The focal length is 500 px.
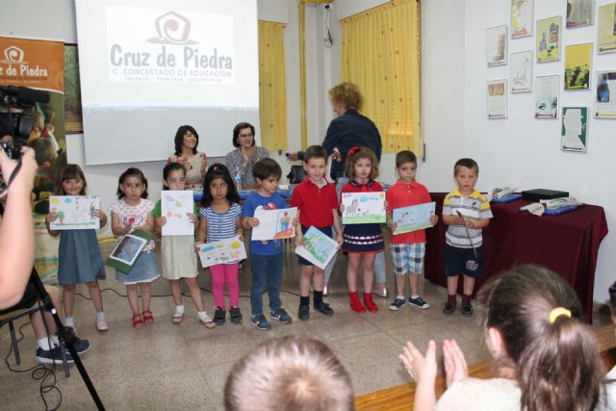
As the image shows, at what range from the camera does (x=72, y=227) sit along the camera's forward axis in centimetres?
302

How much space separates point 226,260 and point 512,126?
8.15 ft

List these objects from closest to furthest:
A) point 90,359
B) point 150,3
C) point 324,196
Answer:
1. point 90,359
2. point 324,196
3. point 150,3

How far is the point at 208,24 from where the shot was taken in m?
5.32

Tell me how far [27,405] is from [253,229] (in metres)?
1.46

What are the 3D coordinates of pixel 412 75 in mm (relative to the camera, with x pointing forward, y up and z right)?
(5219, 1351, 1086)

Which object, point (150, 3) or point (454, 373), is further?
point (150, 3)

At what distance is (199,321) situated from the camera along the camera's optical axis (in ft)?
11.2

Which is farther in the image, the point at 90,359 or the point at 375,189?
the point at 375,189

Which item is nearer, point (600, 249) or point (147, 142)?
point (600, 249)

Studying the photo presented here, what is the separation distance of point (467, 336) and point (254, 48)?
3.87m

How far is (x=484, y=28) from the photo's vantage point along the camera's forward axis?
4176 millimetres

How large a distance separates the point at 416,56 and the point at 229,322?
3.33 meters

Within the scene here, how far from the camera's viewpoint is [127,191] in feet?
10.5

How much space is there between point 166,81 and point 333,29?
8.15 ft

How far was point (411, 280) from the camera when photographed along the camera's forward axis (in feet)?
11.8

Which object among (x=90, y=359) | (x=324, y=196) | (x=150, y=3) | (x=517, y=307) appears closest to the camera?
(x=517, y=307)

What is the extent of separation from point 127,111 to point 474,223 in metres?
3.62

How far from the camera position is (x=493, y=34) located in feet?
13.4

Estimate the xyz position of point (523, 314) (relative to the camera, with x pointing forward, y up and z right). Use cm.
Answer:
(108, -23, 46)

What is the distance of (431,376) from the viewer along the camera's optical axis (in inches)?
45.5

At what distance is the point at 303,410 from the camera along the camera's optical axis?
74cm

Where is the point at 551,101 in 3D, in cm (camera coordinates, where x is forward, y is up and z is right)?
(363, 75, 176)
